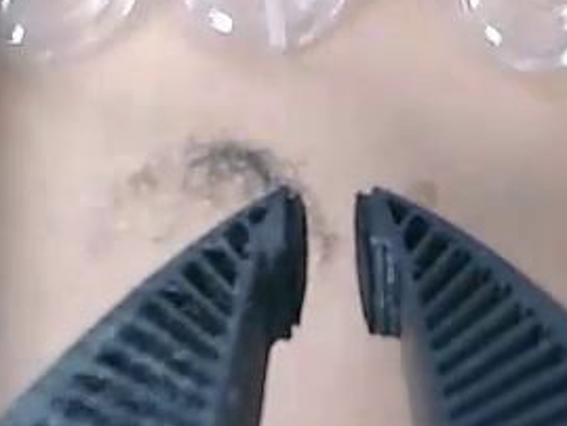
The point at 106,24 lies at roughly 7 inches from the camera.
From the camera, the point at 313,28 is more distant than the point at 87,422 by 3 inches.
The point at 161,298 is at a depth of 4 inches.
